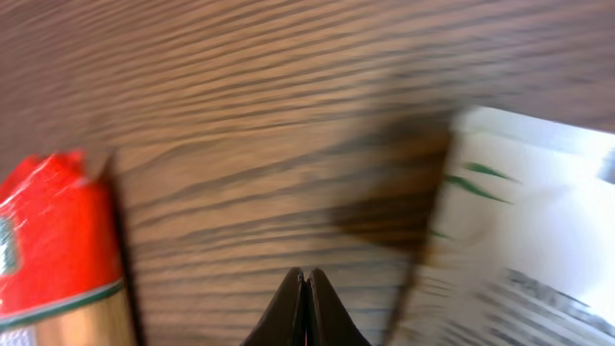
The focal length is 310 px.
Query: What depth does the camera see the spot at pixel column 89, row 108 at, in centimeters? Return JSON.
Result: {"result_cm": 16.6}
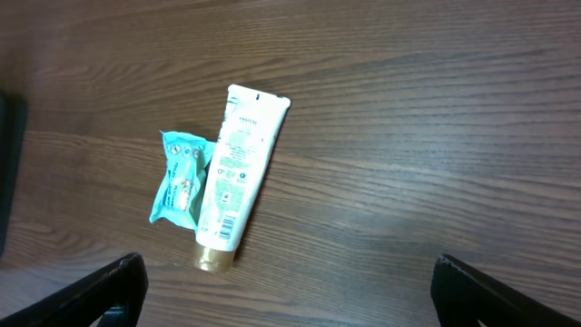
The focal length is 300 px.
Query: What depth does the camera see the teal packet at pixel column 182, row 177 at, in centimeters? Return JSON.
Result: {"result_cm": 36.2}
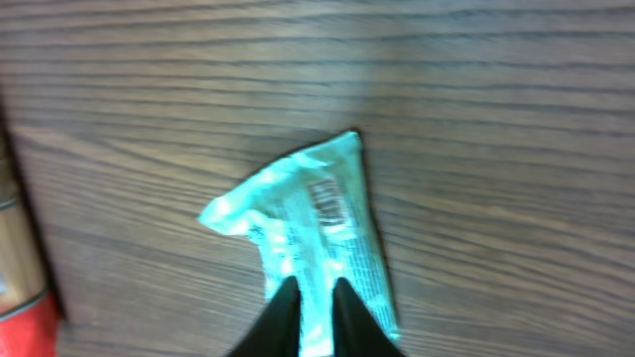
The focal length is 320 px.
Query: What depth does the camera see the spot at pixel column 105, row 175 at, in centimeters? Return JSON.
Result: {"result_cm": 20.1}
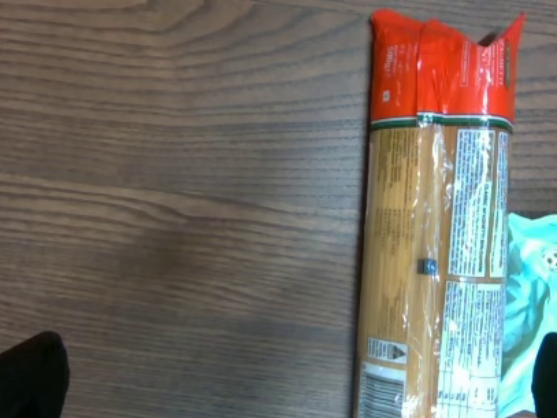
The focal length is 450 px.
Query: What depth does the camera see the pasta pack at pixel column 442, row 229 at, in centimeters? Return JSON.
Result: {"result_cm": 22.6}
